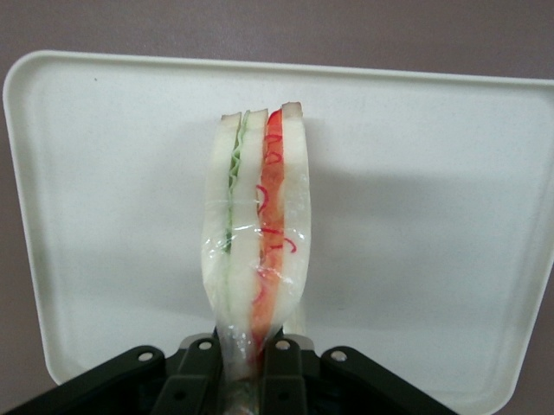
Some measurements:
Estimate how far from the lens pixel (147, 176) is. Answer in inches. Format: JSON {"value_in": 9.4}
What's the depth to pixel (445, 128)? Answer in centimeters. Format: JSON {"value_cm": 22.6}
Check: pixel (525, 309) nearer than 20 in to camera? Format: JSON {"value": true}
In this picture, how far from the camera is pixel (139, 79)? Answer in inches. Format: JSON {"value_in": 8.7}
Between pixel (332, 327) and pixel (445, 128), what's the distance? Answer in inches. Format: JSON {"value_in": 6.7}
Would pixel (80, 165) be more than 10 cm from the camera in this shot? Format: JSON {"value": true}
